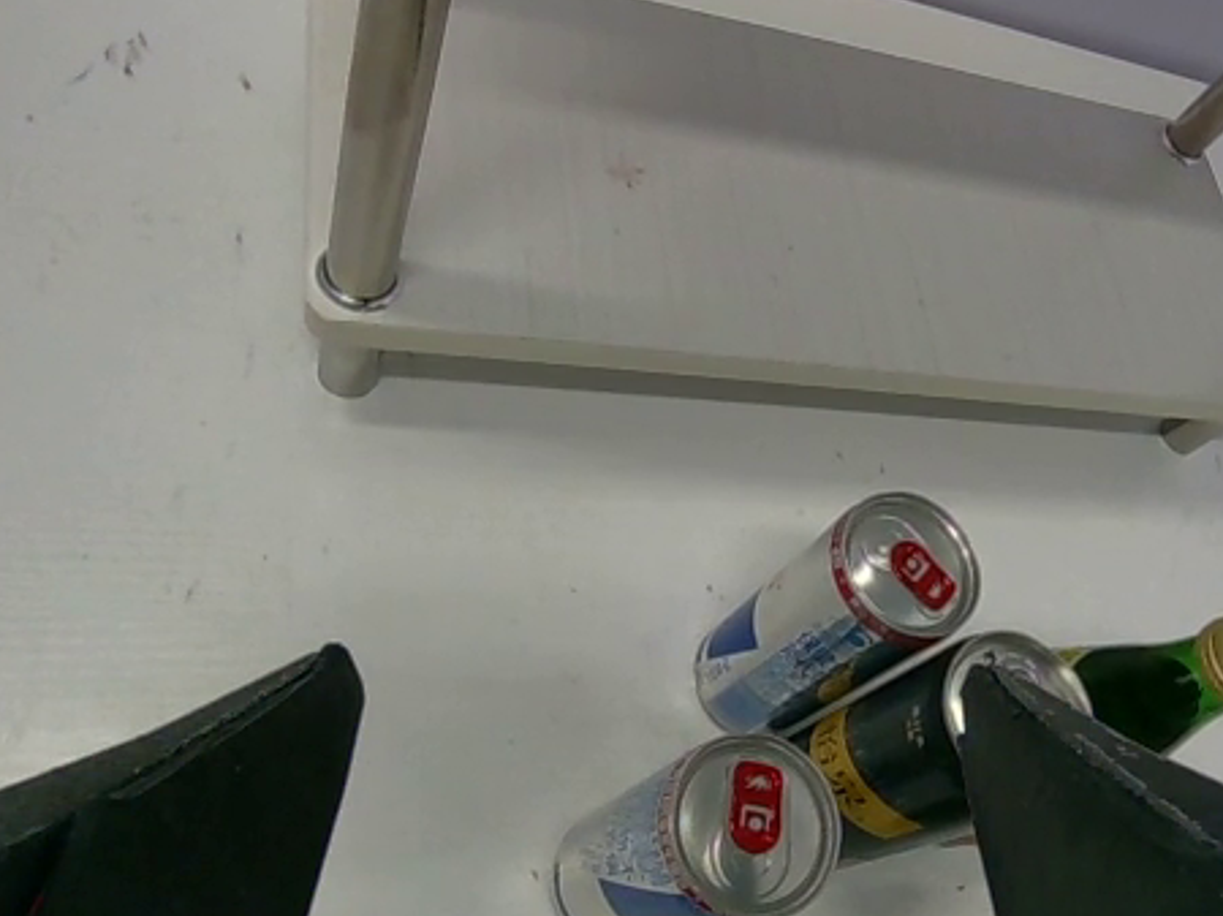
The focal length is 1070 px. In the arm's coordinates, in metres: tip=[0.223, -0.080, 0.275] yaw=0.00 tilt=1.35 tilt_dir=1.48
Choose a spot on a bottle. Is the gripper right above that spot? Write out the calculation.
Bottle: at (1156, 697)
Spot straight below the gripper: (403, 909)
Offset right in the picture ≈ 0.210 m
Offset up in the picture ≈ 0.060 m
Picture right, in the arm's axes = (cos(yaw), sin(yaw)) = (cos(0.00), sin(0.00)) = (1.000, 0.000)
Picture up, in the arm's axes = (-sin(yaw), cos(yaw)) = (0.000, 1.000)
Move = offset right × picture right + offset up × picture up = 0.210 × (1.000, 0.000) + 0.060 × (0.000, 1.000) = (0.210, 0.060) m
New position = tip + move = (0.223, -0.080) + (0.210, 0.060) = (0.433, -0.020) m
Length of the move = √(0.210² + 0.060²) = 0.218 m
Lined up (within 0.02 m)? 0.218 ≥ 0.02, so no
